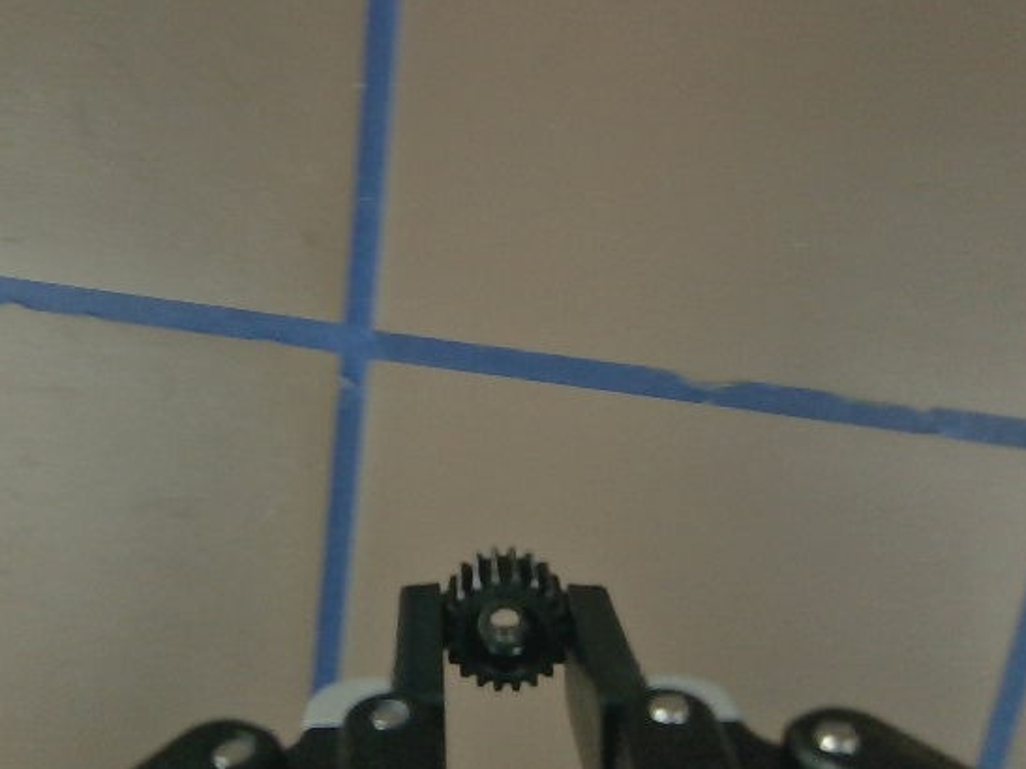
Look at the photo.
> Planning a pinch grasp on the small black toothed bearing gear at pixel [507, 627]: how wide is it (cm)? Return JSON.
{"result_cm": 2.0}
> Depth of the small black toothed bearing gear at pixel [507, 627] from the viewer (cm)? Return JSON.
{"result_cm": 14.0}
